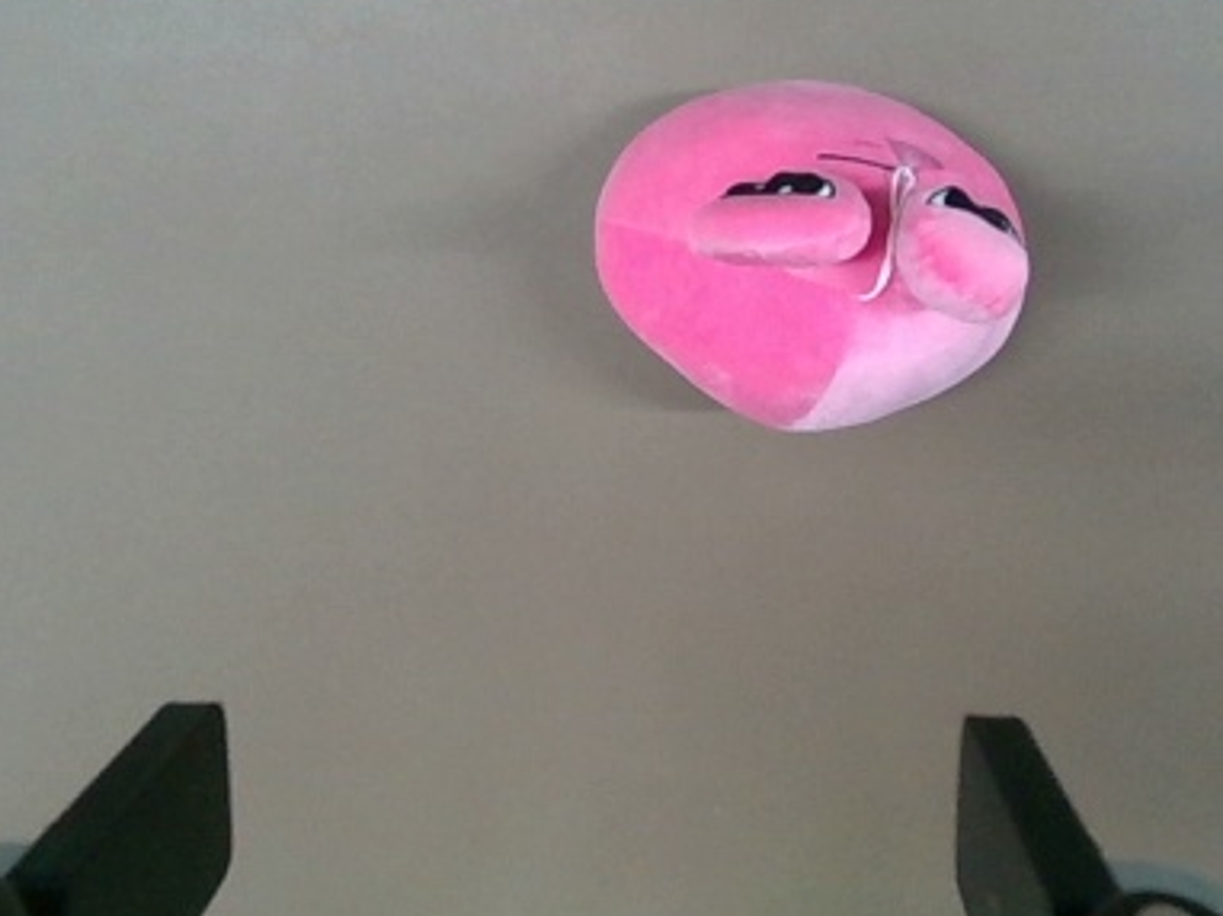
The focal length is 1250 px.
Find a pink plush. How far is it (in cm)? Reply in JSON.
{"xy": [808, 245], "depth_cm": 42.5}
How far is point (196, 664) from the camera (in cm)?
67.1
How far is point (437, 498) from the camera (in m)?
0.65
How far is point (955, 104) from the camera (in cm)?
60.1
